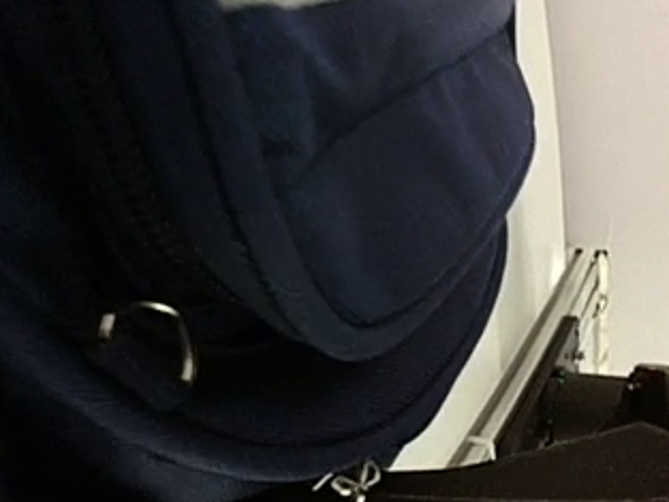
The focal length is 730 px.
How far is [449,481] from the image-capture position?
0.133 m

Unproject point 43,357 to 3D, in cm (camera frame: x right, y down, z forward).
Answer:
(-3.5, 1.3, 8.3)

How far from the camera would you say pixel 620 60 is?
22.97 inches

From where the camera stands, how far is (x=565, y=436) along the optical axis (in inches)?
20.21

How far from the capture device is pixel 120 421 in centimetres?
9.1

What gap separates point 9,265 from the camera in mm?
79

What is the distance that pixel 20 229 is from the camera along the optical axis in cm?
8.0

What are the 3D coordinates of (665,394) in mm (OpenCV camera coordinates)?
(74, 33, 151)

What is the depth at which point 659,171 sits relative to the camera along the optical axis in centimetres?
60.6

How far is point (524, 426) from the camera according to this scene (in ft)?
1.580

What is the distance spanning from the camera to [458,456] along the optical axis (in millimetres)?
428

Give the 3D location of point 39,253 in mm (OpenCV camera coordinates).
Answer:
(-35, 1, 82)
